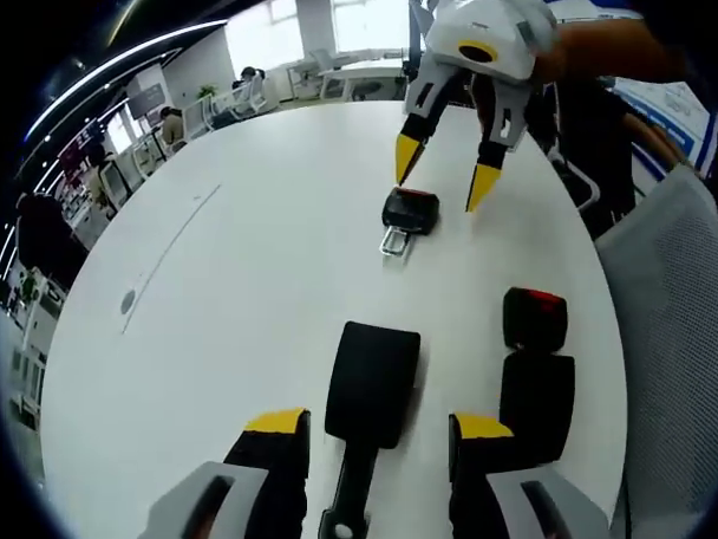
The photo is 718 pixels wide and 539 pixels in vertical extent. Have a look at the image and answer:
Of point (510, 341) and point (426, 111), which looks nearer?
point (510, 341)

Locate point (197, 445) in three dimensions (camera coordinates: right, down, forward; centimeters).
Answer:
(-13.9, 14.0, 13.8)

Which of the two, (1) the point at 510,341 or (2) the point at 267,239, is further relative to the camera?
(2) the point at 267,239

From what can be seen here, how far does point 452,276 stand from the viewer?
0.683 feet

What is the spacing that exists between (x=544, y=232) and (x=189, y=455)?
42.5 cm

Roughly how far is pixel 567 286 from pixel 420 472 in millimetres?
215

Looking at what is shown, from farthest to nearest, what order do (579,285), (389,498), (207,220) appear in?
(207,220)
(579,285)
(389,498)

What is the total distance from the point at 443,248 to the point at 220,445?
0.860 feet

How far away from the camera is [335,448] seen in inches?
5.37

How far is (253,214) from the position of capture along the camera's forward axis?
296 mm

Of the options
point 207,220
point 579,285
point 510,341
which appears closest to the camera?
point 510,341

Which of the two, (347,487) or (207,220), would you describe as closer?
(347,487)

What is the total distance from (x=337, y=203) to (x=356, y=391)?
0.21 m

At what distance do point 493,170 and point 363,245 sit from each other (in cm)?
13.9

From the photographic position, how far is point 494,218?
0.814ft

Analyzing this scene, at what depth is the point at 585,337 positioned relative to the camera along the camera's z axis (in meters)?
0.15

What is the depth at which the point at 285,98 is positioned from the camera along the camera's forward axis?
313.5 cm

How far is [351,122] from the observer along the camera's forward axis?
1.524 ft

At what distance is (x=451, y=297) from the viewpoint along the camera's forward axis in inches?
7.70

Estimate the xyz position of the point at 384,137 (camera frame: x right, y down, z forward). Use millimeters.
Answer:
(41, -231, 394)

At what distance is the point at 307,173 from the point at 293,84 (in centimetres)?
380.2

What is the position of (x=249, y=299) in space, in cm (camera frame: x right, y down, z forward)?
(-10.3, 2.6, 21.8)

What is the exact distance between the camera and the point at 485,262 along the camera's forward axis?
0.21m
